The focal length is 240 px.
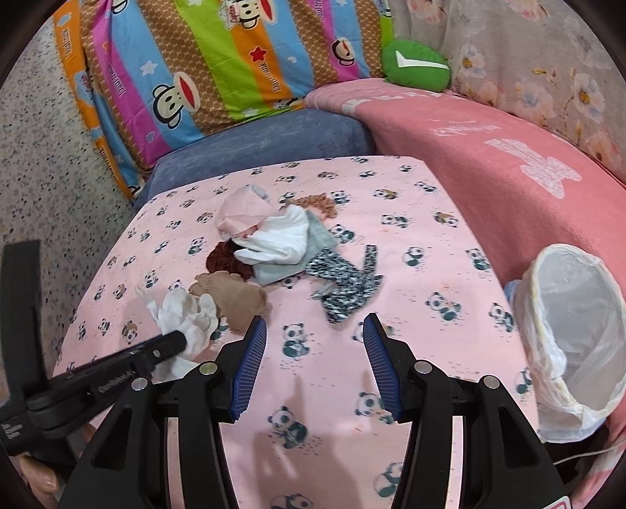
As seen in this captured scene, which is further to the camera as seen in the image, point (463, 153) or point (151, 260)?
point (463, 153)

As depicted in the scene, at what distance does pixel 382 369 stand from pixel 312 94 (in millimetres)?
1077

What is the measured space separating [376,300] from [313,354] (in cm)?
7.9

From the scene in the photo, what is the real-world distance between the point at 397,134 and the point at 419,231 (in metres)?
0.39

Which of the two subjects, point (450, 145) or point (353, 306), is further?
point (450, 145)

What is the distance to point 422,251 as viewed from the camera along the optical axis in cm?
26.1

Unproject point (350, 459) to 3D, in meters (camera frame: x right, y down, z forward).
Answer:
(0.027, 0.145, 0.136)

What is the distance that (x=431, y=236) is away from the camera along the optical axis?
0.28 metres

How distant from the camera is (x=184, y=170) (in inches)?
22.32

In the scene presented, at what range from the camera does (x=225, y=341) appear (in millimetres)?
221

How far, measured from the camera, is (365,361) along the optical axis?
0.19 meters

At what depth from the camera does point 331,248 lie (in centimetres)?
24.7

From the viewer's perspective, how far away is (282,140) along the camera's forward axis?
2.072ft

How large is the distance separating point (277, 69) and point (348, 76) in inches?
13.38

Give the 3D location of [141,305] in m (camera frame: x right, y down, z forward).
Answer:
(-0.237, 0.057, 0.268)

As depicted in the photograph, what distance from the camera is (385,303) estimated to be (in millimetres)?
224

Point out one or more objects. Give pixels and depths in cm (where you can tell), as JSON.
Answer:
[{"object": "striped monkey pillow", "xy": [196, 59]}, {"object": "green cushion", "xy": [415, 67], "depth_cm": 77.4}, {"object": "blue cushion", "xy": [266, 133], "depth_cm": 70.1}, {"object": "white-lined bin", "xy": [575, 313]}, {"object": "pink-covered sofa", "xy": [509, 157], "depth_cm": 31.8}, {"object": "leopard-print cloth", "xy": [344, 282], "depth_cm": 22.0}]

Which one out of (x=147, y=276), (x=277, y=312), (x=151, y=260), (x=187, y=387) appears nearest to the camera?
(x=187, y=387)
